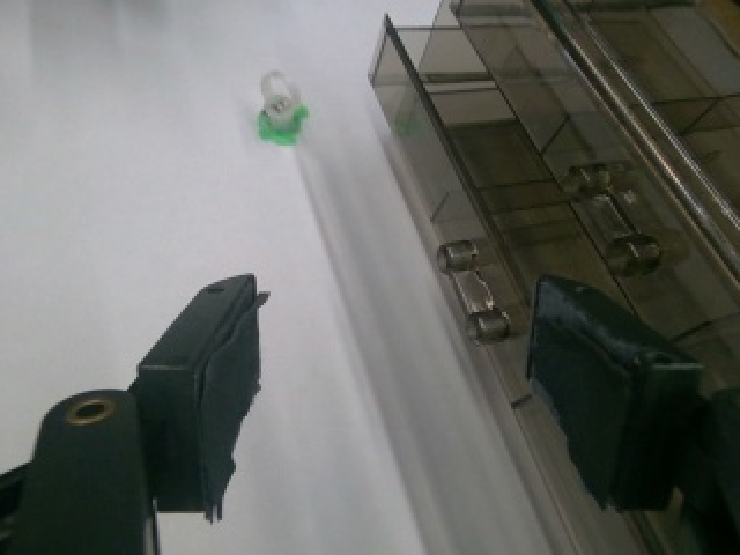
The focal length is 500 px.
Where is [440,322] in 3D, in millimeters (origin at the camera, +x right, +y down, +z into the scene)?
(29, 19, 213)

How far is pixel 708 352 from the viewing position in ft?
0.420

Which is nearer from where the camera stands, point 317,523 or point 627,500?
point 627,500

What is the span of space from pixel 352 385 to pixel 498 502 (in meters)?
0.067

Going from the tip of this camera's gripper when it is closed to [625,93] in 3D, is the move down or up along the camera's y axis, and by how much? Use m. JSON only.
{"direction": "up", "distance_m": 0.057}

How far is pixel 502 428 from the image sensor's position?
0.641 feet

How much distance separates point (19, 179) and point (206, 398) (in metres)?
0.190

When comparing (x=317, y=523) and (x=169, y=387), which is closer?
(x=169, y=387)

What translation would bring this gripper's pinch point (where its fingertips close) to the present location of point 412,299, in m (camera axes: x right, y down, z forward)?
(0.013, 0.003, 0.103)

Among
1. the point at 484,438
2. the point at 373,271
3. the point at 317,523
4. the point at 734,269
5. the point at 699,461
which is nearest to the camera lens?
the point at 699,461

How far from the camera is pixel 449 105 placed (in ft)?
0.677

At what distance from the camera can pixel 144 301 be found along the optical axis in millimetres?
189

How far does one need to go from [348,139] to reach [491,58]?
0.089 meters

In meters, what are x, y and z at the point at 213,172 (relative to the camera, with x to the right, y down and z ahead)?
(-0.071, -0.048, 0.225)

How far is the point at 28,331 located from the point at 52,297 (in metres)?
0.015

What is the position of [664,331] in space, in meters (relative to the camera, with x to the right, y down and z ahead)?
(0.079, 0.015, 0.137)

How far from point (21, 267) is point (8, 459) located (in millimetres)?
71

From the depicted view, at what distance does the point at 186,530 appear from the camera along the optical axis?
155 mm

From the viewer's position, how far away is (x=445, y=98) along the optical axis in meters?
0.209

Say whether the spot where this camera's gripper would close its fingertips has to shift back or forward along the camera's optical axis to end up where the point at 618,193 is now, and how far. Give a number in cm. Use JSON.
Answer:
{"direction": "forward", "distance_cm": 3.0}

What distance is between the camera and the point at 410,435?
186 millimetres

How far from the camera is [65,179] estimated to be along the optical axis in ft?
0.680

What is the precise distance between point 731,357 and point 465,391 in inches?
3.73

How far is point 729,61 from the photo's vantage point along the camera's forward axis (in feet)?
0.711

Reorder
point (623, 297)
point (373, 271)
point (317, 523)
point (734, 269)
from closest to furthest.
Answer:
point (734, 269) → point (623, 297) → point (317, 523) → point (373, 271)

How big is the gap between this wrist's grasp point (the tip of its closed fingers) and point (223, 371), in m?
0.047
